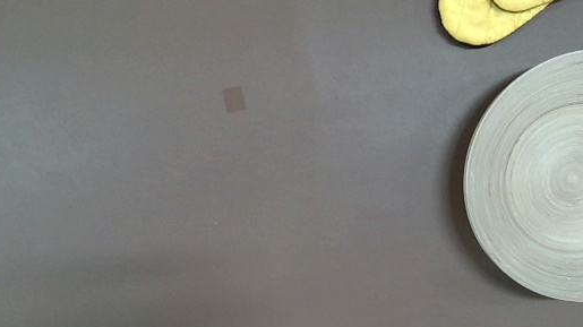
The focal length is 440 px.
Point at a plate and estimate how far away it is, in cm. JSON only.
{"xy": [551, 165], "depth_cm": 53.9}
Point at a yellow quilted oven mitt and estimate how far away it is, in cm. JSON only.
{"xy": [473, 19], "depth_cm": 51.6}
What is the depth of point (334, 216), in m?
0.56
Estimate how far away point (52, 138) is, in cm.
55.1
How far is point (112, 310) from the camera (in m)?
0.58
